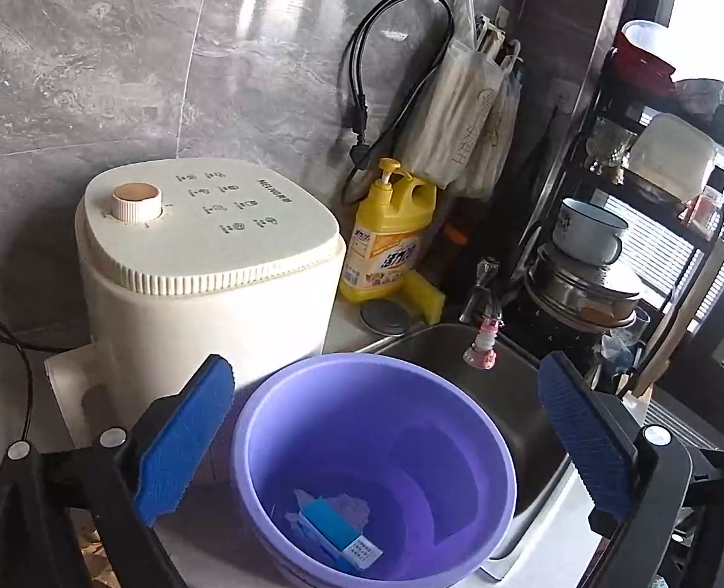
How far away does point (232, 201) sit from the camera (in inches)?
11.03

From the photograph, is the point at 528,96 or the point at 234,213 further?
the point at 528,96

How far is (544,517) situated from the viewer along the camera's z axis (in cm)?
37.2

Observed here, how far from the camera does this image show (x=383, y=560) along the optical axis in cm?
30.4

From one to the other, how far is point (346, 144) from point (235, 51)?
0.217 meters

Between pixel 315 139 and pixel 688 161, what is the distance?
551 millimetres

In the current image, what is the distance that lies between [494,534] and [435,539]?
112mm

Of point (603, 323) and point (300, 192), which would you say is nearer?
point (300, 192)

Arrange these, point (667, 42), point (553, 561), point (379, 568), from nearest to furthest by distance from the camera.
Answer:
point (379, 568)
point (553, 561)
point (667, 42)

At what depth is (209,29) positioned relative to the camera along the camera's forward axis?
0.297 meters

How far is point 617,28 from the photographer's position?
500mm

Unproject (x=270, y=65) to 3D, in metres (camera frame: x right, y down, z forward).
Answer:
(-0.105, -0.249, 0.367)

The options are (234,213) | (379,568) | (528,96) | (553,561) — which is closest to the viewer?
(234,213)

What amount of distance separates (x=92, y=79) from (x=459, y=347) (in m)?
0.683

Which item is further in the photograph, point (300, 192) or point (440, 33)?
point (440, 33)

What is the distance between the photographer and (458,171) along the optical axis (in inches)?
22.62

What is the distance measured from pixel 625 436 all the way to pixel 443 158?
1.760 feet

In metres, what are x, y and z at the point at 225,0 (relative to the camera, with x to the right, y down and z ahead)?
(-0.141, -0.284, 0.284)

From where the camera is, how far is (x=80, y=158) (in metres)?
0.287

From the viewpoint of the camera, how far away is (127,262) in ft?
0.617

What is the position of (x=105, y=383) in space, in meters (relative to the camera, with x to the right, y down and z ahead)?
(-0.218, 0.082, 0.273)

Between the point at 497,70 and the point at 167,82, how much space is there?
45.8 centimetres

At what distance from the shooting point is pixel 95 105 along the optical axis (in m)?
0.268
